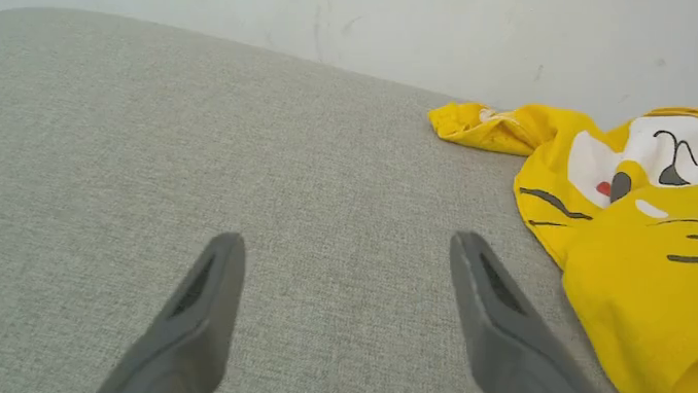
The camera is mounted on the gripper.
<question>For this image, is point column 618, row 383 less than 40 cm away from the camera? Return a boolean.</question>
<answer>True</answer>
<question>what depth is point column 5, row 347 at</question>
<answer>19 cm</answer>
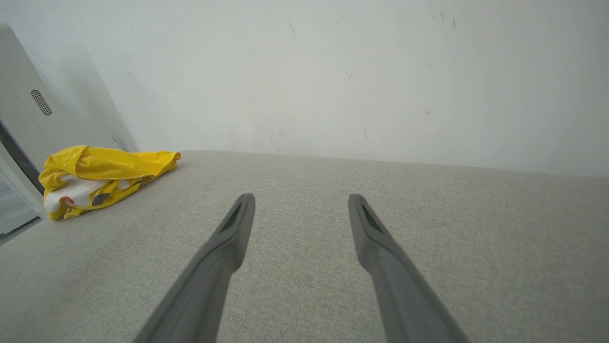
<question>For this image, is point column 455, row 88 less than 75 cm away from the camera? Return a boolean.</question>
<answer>True</answer>
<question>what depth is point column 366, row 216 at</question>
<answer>9 cm</answer>
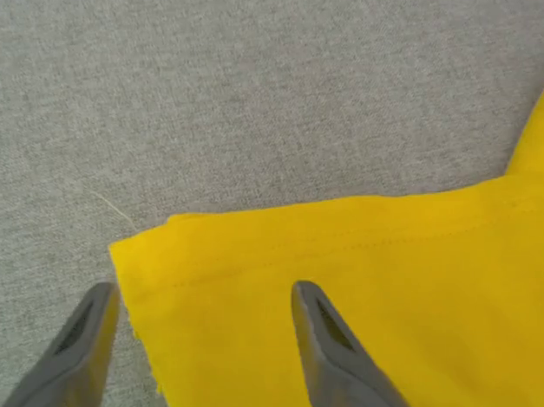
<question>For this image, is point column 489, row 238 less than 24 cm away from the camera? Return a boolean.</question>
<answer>True</answer>
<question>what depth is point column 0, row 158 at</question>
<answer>15 cm</answer>
